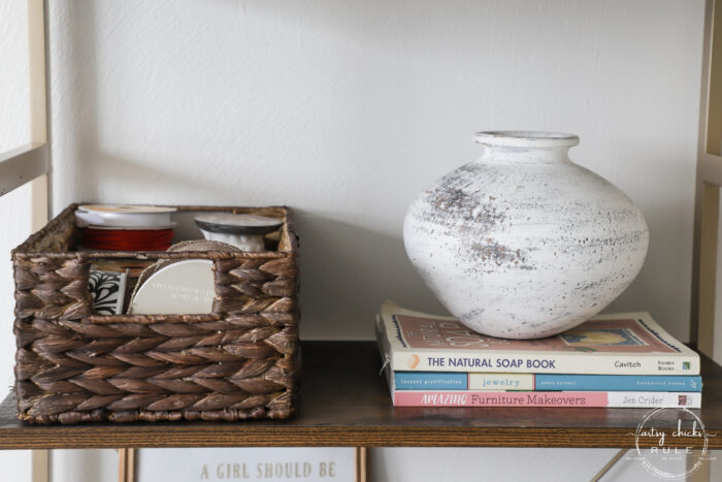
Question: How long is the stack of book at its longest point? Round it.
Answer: About 25 centimetres.

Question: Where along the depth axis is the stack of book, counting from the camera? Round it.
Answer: About 95 centimetres.

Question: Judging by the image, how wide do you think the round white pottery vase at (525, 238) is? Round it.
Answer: About 19 centimetres.

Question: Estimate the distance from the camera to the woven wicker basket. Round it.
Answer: About 89 centimetres.

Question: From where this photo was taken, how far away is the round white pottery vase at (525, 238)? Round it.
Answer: About 93 centimetres.

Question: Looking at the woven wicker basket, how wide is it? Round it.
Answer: About 21 centimetres.

